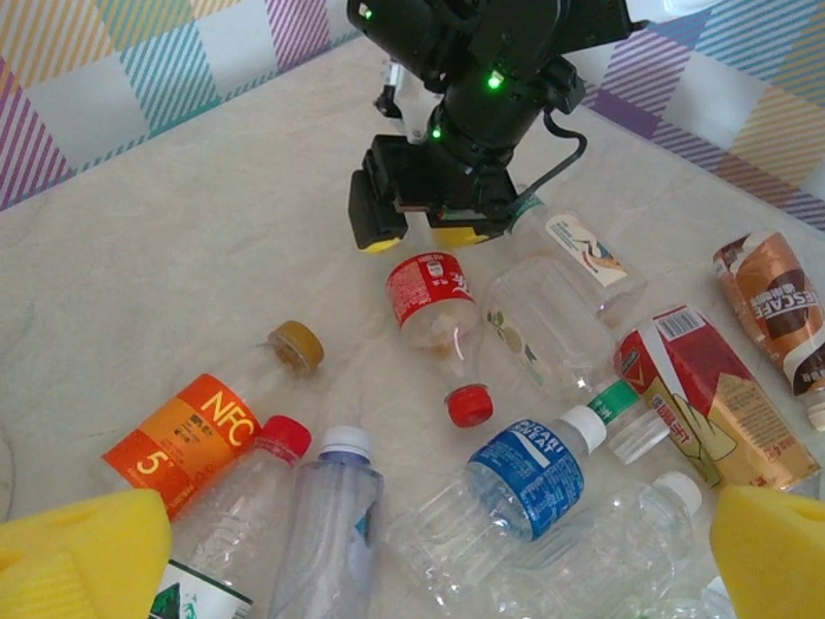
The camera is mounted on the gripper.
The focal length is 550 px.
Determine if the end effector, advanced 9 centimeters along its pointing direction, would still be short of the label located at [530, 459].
Yes.
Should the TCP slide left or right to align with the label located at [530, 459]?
right
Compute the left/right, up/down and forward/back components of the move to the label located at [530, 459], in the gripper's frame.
5.7 centimeters right / 14.9 centimeters down / 18.5 centimeters forward.
